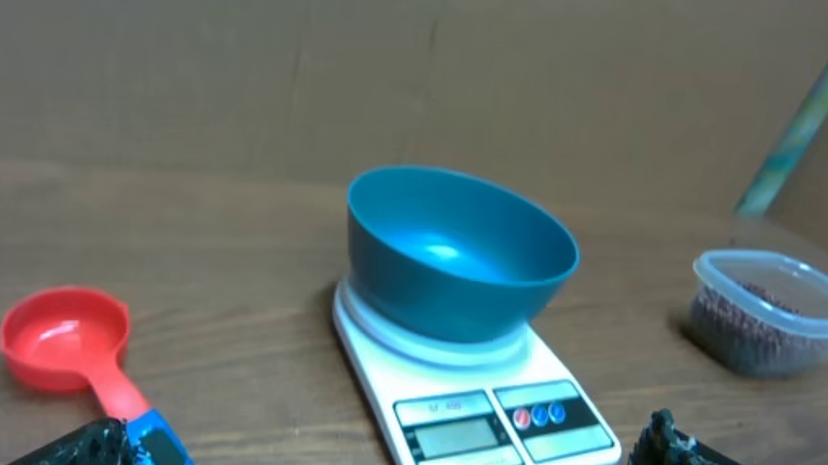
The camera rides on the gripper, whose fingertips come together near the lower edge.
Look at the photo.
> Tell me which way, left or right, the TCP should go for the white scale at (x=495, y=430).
Right, that's it.
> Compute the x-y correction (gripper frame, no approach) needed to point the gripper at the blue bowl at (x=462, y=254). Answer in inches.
The alignment correction needed for the blue bowl at (x=462, y=254) in the gripper's own frame is 2.4 in right and 4.7 in down.
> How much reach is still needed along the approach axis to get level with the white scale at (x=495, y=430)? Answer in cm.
Approximately 17.5 cm.
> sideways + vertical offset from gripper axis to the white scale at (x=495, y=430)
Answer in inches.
It's 2.5 in right and 6.4 in down in the gripper's frame.
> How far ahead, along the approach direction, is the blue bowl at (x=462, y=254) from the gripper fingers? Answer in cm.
33.7 cm in the pointing direction.
